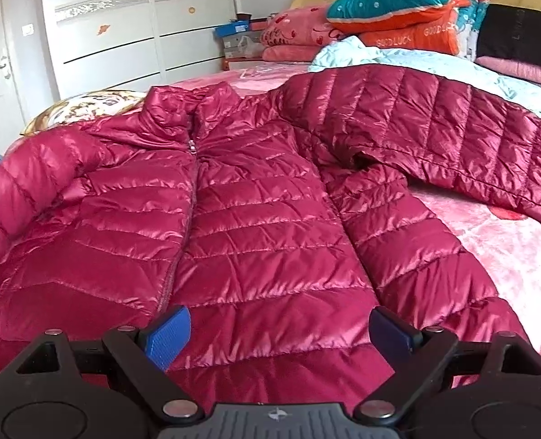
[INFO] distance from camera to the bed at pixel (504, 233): 28.0 cm
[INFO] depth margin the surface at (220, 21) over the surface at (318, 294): 237.5 cm
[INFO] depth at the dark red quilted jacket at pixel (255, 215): 31.1 cm
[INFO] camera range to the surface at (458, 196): 34.3 cm
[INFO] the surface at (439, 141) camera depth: 34.1 cm
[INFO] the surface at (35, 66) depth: 200.2 cm
